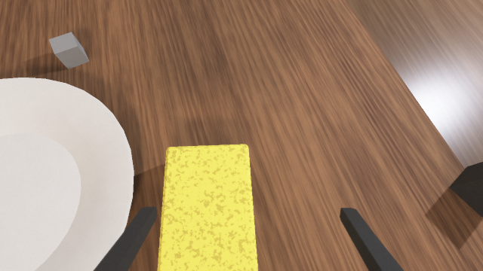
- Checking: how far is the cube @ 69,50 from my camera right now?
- The cube @ 69,50 sits about 20.3 cm away.
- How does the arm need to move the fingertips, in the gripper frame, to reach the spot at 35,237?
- Go 13.8 cm to the left, 4.3 cm down and 2.8 cm forward.
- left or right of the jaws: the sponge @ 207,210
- Left, as far as I can tell.
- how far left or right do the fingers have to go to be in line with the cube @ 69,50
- My estimate is 15.3 cm to the left.
